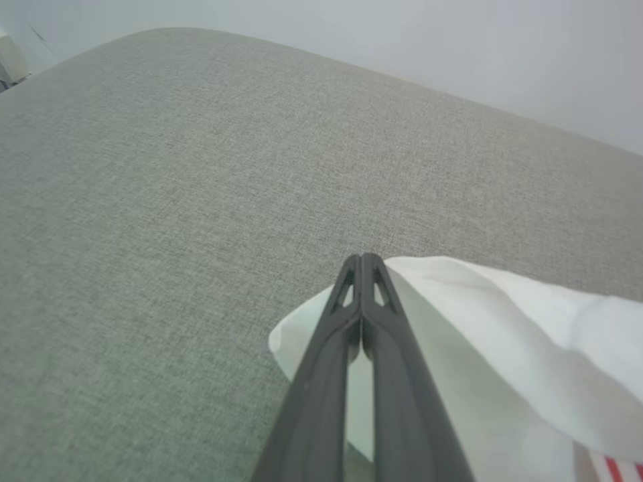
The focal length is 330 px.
The surface at column 547, row 107 from the surface at column 490, row 219, distance, in inches? -> Around 13.7 inches.
Distance of the surface at column 341, row 130 from the lens, in inches? -> Looks like 8.6 inches.
Could you estimate how far the surface at column 242, row 434 is from the camera, in inches? -> Roughly 4.3 inches from the viewpoint.
How much distance lies between the surface at column 341, row 130 and the surface at column 579, row 122, point to point, in inches? -> They're about 15.1 inches apart.
How far is the surface at column 490, row 219 from where the picture was taken, in inches? -> 6.7 inches or so.
